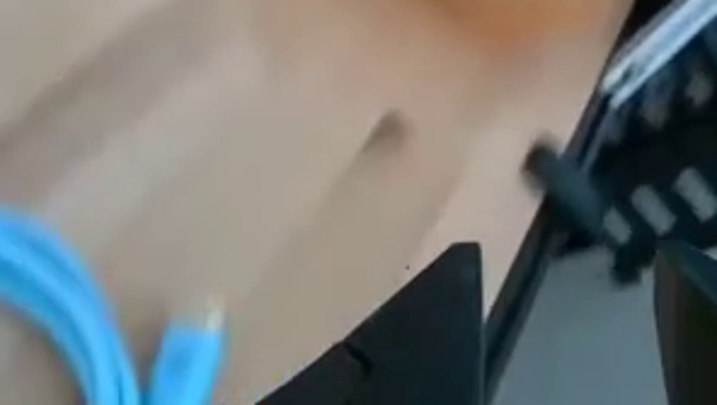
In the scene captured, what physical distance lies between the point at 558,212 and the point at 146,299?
219 mm

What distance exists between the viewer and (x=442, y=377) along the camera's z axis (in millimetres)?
73

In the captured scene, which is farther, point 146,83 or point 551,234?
point 551,234

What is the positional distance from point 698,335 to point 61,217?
0.223 meters

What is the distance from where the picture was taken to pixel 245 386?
0.932ft

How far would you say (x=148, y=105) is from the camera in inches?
11.55

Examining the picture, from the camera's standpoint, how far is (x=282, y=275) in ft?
1.001

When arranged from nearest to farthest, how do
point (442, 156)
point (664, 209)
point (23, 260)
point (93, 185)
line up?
point (23, 260) < point (93, 185) < point (442, 156) < point (664, 209)

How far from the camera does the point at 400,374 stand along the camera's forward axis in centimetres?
7.0

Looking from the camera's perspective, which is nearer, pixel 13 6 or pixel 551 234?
pixel 13 6

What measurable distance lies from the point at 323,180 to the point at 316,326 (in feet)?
0.193

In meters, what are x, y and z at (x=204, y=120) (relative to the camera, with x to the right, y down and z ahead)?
(-0.056, -0.031, 0.305)

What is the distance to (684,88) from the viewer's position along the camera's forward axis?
1.796ft

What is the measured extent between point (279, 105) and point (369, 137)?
4.4cm

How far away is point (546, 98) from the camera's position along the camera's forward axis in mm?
432

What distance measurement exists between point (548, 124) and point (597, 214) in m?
0.057

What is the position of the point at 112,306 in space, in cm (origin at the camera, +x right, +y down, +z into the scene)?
(-7.6, 3.2, 26.7)

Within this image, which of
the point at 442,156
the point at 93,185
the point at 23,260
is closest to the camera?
the point at 23,260

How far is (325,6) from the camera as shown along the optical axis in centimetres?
35.5

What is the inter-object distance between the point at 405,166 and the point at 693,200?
360 millimetres

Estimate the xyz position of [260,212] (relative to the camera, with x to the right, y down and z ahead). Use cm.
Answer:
(-3.5, 0.3, 30.7)

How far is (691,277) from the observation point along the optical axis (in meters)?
0.088
